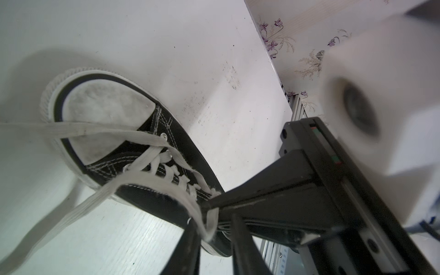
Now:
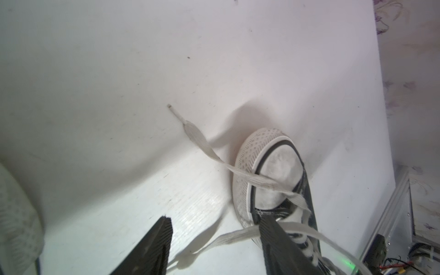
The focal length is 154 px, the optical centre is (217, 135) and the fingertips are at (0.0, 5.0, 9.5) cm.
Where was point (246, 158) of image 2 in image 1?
[40, 108]
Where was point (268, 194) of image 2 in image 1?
[89, 142]
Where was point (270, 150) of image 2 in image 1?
[69, 88]
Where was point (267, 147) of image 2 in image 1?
[63, 85]
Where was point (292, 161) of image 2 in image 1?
[125, 98]
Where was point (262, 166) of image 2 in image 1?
[62, 110]
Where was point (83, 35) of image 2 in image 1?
out of view
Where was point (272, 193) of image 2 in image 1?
[94, 139]
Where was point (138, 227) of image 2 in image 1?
out of view
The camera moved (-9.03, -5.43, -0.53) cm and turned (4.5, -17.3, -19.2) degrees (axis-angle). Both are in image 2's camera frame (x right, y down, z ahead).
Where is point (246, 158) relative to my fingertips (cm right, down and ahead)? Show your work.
Match in image 1: (40, 108)
Lens distortion: small
With the camera's turn undone = (40, 108) rotated by (-4.5, 17.3, 19.2) degrees = (135, 88)
Parallax in x = 135 - 246 = -111 px
Pixels from centre = 135 - 217 = -82 px
Depth = (focal length * move right - pixels from centre * move ahead) / parallax = (154 * (-9.03) - (-82) * (-0.53)) / (-111) = (-1390.62 - 43.46) / (-111) = -1434.08 / (-111) = 12.9 cm
Right of the camera = (x - centre x) * depth / focal length = (246 - 217) * 12.9 / 154 = 2.4 cm
Down from the camera = (y - centre y) * depth / focal length = (158 - 135) * 12.9 / 154 = 1.9 cm
From the fingertips = (right, down, depth) - fingertips = (2.4, 1.9, 12.9) - (0.0, 5.0, 9.5) = (2.4, -3.1, 3.4) cm
Is that point where the fingertips would close? no
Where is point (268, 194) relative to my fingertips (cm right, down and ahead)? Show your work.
Match in image 1: (89, 142)
Lens distortion: small
With the camera's turn undone = (89, 142) rotated by (-4.5, 17.3, 19.2) degrees = (155, 123)
Parallax in x = 155 - 268 = -113 px
Pixels from centre = 155 - 217 = -62 px
Depth = (focal length * move right - pixels from centre * move ahead) / parallax = (154 * (-9.03) - (-62) * (-0.53)) / (-113) = (-1390.62 - 32.86) / (-113) = -1423.48 / (-113) = 12.6 cm
Right of the camera ~ 4.2 cm
Down from the camera ~ 4.5 cm
From the fingertips = (right, down, depth) - fingertips = (4.2, 4.5, 12.6) - (0.0, 5.0, 9.5) = (4.2, -0.5, 3.1) cm
Is that point where the fingertips would close? no
